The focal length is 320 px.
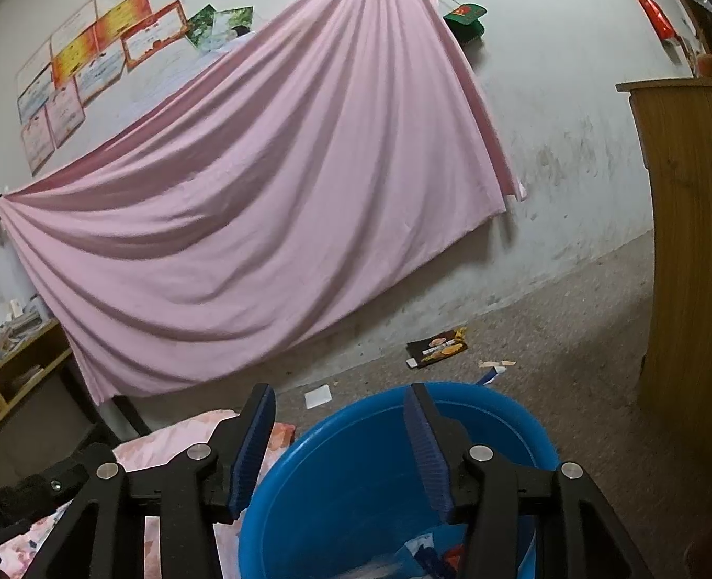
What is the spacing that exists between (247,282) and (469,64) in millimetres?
1074

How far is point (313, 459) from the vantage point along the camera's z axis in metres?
0.291

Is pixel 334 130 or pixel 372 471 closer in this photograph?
pixel 372 471

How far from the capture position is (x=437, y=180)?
928 millimetres

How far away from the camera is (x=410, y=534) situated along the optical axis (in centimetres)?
34.7

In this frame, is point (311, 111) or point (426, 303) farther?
point (426, 303)

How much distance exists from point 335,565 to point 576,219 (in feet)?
4.535

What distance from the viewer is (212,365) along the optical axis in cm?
99.3

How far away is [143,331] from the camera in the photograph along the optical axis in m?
0.938

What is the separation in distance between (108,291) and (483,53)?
158.1cm

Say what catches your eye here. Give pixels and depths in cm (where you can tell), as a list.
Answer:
- floor [547,335]: 91.8 cm
- cabinet [704,252]

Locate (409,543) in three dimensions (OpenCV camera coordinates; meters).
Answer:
(0.081, 0.345, 0.336)

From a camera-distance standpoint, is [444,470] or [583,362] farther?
[583,362]

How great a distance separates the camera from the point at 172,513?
4.7 centimetres

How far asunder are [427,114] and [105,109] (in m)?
1.135

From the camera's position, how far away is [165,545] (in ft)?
0.127

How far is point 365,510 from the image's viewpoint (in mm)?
321

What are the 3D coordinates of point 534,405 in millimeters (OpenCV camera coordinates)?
(472, 295, 709)
